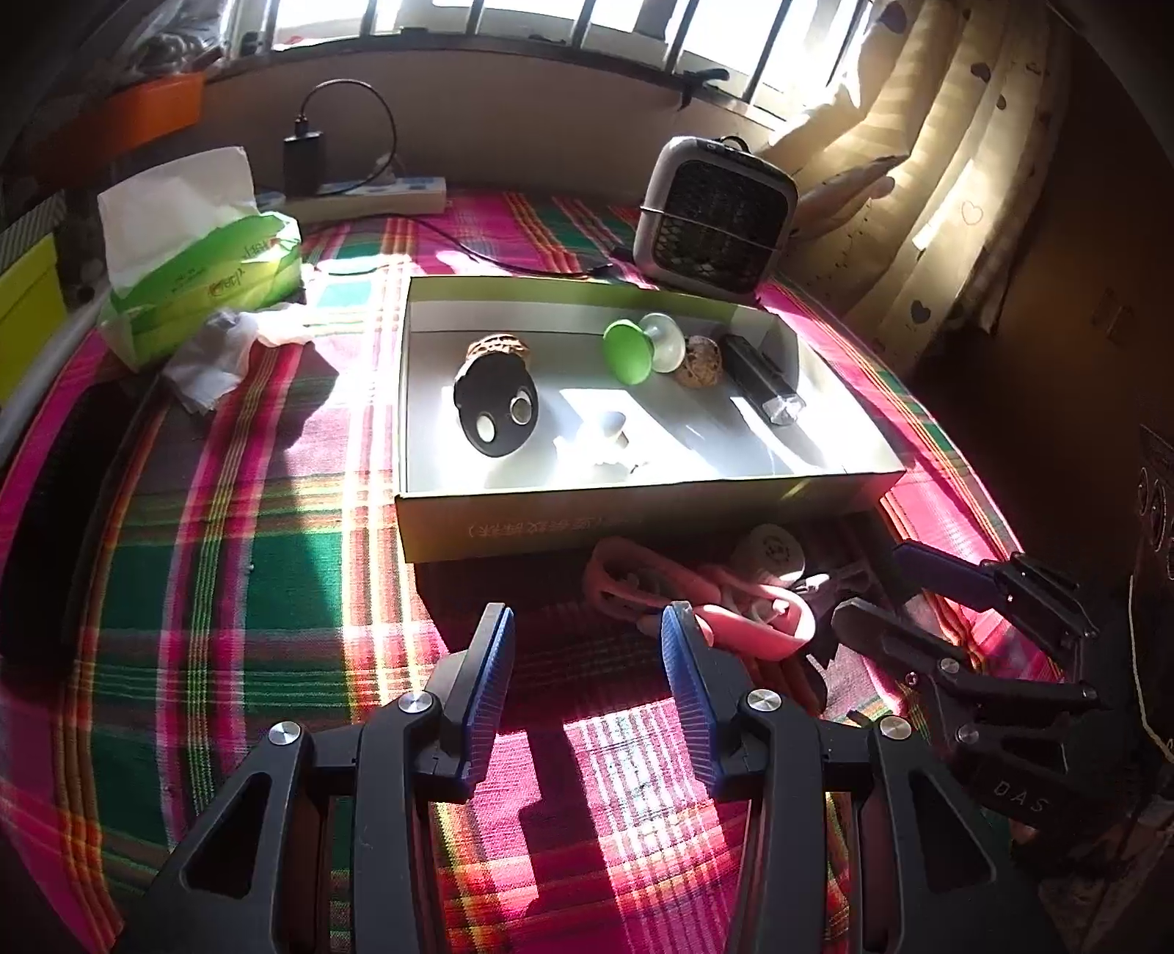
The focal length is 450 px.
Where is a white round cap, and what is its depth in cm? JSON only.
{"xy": [771, 551], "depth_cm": 16.2}
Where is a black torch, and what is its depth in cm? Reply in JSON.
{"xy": [764, 379], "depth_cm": 24.0}
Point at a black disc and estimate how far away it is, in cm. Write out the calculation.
Position in the image: (496, 415)
Opposite edges: (478, 354), (514, 450)
Span in the image = √((514 - 478)² + (450 - 354)²) = 103 px
True span ≈ 4.1 cm
Depth = focal length × true span / span in the image = 450 × 4.1 / 103 = 17.9 cm
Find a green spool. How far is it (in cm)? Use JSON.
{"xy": [635, 349], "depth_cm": 21.6}
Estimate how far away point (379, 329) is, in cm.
22.0
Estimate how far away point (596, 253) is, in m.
0.362
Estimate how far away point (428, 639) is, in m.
0.130
